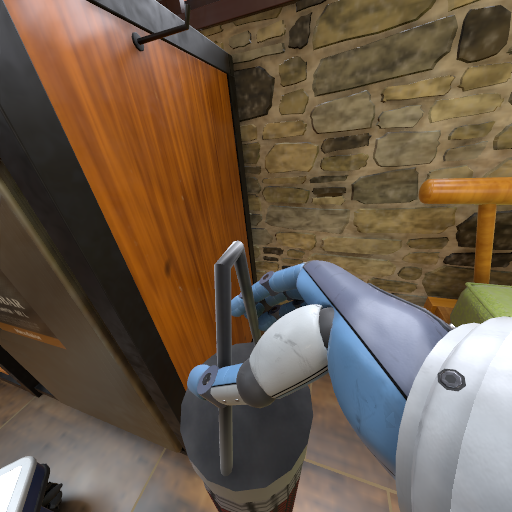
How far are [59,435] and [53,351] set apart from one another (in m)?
0.480

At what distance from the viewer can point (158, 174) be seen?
31.7cm

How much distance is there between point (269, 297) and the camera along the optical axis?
167mm

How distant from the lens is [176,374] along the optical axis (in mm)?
387

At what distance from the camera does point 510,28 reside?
373 millimetres

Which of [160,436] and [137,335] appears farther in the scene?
[160,436]

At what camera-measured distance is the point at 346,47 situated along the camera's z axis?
0.446m

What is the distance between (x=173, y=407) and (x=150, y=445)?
378mm

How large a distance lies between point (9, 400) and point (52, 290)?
3.004ft

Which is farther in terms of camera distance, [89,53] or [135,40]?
[135,40]

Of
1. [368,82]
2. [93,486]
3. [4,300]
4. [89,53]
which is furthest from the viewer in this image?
[93,486]

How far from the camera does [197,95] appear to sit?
393mm

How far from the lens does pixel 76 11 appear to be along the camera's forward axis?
205 mm

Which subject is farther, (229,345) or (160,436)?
(160,436)

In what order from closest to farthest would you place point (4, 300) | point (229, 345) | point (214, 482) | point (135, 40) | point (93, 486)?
point (229, 345), point (214, 482), point (135, 40), point (4, 300), point (93, 486)

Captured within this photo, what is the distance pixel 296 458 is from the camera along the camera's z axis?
138mm

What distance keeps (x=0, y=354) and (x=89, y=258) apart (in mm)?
811

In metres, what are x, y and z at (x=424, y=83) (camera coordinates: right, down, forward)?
(0.349, -0.357, 0.433)

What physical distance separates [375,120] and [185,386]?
2.371ft

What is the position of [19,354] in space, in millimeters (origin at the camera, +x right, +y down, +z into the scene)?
(-577, 240, 510)

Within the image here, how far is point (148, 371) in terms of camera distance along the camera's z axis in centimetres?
32.7

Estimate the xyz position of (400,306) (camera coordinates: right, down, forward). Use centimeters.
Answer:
(4.5, 1.6, 6.5)

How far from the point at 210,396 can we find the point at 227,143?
1.796 ft
